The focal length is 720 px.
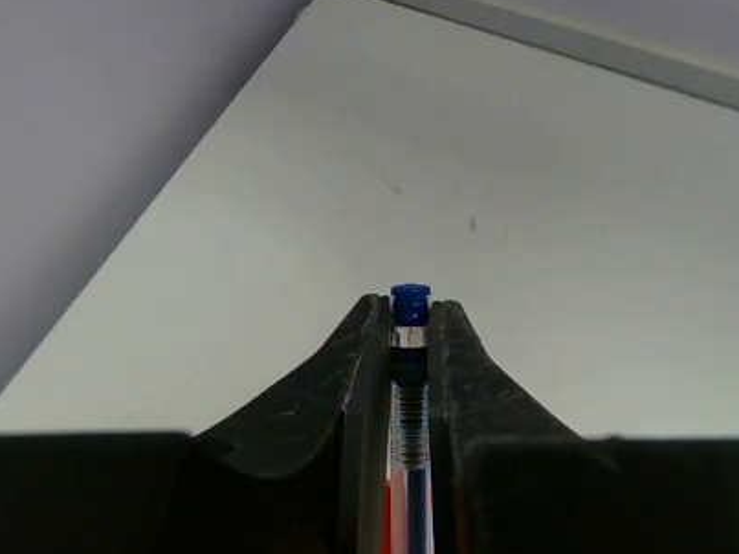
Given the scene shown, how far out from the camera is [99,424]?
0.382 m

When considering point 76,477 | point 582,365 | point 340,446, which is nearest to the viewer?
point 76,477

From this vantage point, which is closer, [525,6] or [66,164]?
[66,164]

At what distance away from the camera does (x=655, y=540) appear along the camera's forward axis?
0.098ft

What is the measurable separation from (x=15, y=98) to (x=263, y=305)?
157 millimetres

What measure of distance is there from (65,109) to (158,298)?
111 millimetres

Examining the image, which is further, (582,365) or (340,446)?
(582,365)

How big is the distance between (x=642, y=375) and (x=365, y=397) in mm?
285

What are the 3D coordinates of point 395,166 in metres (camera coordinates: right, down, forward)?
(0.016, -0.066, 0.425)

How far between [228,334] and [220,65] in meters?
0.189

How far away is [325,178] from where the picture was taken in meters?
0.429

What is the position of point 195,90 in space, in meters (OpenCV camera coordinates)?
(-0.110, -0.119, 0.463)

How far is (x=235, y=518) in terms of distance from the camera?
0.153 ft

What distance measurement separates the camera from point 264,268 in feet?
1.337

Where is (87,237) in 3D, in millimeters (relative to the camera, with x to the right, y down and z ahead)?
(-163, -24, 433)

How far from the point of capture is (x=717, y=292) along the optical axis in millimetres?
356

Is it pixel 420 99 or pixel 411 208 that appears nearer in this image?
pixel 411 208

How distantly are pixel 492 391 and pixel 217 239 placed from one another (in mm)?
346

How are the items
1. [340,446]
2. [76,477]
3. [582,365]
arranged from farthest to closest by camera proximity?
[582,365], [340,446], [76,477]

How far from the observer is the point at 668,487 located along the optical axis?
1.23 inches

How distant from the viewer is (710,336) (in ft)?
1.134

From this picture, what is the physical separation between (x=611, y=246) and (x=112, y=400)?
0.274 metres

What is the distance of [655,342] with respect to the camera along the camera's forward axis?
350 mm
